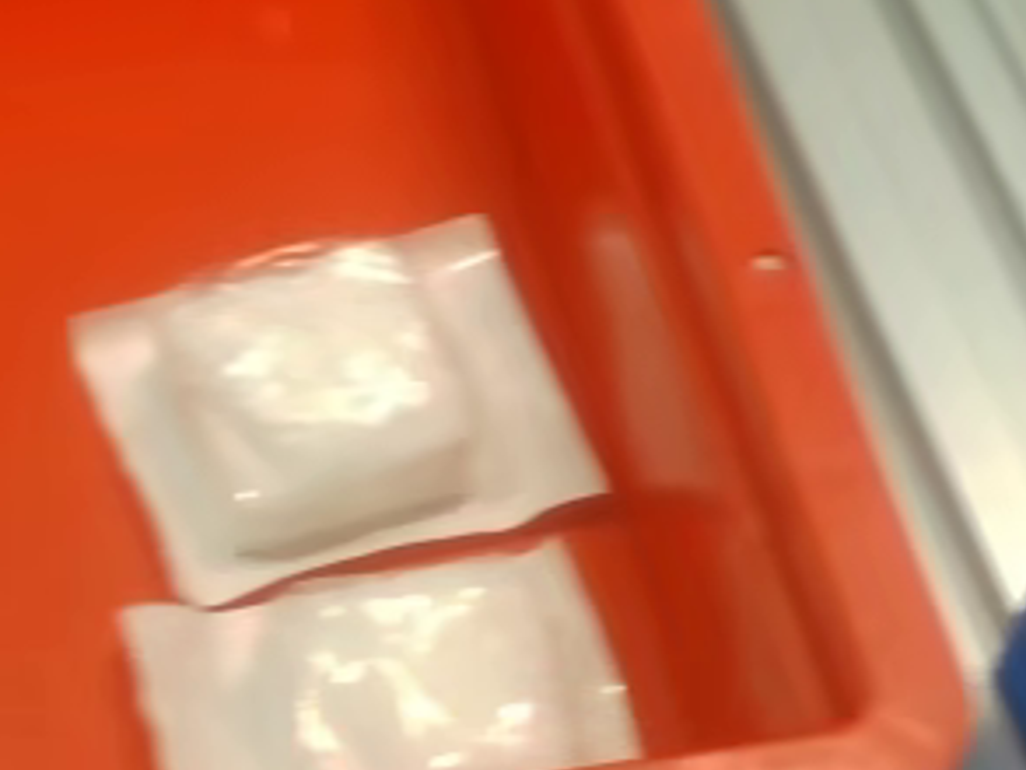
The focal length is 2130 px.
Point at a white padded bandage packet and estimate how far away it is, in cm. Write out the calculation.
Position in the image: (460, 673)
Edges: (148, 720), (608, 647)
Apparent span = sqrt((608 - 148)**2 + (720 - 647)**2) = 466 px
Actual span ~ 8.4 cm
Distance = focal length * actual span / apparent span = 2130 * 8.4 / 466 = 38.4 cm
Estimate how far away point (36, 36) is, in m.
0.468
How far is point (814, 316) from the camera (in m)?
0.344
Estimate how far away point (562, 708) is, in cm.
36.1
